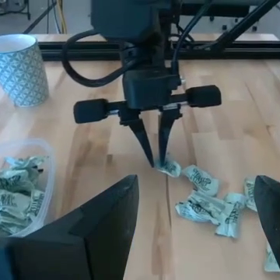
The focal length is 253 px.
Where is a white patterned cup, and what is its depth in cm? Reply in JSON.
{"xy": [16, 68], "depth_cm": 40.1}
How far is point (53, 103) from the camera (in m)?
0.47
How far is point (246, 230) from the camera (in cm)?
28.8
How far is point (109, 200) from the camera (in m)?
0.08
